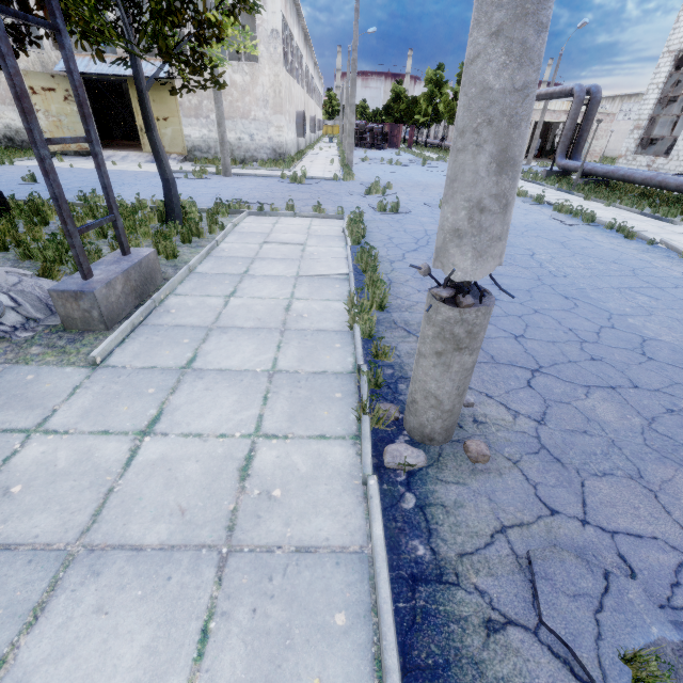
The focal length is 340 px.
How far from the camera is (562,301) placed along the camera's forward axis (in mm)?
6137

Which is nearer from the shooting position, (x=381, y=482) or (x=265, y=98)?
(x=381, y=482)

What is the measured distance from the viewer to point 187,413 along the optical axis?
11.1 feet

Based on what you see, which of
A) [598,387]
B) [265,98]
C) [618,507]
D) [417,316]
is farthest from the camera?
[265,98]

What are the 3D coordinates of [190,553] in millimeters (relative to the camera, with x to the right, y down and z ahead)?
(-1020, 1431, 2307)

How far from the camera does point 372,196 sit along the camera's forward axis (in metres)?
14.5

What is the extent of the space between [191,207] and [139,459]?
894cm

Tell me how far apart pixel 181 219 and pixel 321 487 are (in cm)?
855

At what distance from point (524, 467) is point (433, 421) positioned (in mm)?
900

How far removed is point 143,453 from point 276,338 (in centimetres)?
213

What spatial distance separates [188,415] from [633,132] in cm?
3068

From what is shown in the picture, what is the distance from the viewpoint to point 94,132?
4.58 metres

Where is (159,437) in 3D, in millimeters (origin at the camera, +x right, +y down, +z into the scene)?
(-1668, 876, 3131)

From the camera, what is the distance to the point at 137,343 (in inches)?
173

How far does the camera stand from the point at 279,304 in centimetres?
552

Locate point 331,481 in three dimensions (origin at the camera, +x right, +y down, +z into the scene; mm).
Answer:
(-84, 1158, 2818)

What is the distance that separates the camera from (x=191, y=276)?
632 cm

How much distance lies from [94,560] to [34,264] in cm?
666

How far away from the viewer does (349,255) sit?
7328 millimetres

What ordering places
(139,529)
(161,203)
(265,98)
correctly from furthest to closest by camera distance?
(265,98) > (161,203) > (139,529)

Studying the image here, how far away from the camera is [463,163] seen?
7.24 ft

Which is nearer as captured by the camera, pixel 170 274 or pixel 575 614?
pixel 575 614
